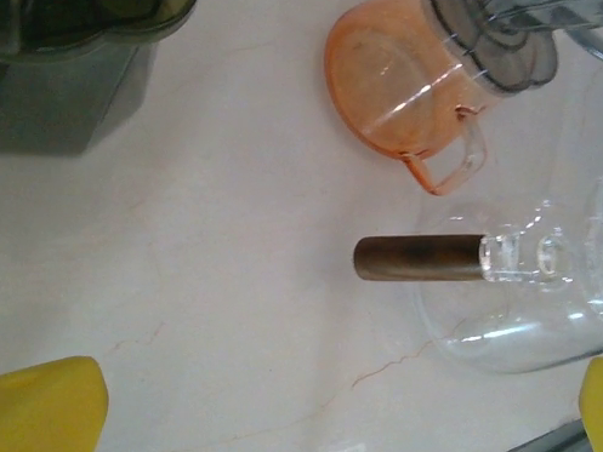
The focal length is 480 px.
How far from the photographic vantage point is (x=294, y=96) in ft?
0.89

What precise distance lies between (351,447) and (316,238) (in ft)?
0.36

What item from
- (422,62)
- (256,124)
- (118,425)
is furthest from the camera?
(256,124)

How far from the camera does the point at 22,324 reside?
0.633 feet

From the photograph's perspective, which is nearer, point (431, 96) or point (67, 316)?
point (67, 316)

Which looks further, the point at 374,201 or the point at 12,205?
the point at 374,201

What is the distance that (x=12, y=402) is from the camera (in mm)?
77

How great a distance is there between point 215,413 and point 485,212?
22.2cm

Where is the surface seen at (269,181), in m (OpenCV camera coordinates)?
(-0.016, -0.024, 0.254)

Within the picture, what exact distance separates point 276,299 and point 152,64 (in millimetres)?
131

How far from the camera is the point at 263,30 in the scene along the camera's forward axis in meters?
0.27

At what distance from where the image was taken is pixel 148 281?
0.22m

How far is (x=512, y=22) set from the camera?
0.21m

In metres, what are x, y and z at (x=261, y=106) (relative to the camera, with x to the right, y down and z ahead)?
(-0.022, -0.066, 0.260)

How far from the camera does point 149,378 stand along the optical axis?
0.690 ft

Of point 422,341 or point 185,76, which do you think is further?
point 422,341

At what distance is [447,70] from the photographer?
22.3cm

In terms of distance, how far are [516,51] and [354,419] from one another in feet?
0.68

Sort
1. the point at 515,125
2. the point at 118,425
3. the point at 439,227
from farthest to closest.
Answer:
the point at 515,125, the point at 439,227, the point at 118,425

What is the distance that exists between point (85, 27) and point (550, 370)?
349mm

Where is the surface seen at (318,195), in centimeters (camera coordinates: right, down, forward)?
(1.0, -1.7, 26.6)

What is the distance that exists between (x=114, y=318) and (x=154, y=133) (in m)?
0.09

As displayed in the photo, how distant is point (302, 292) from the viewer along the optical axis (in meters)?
0.25
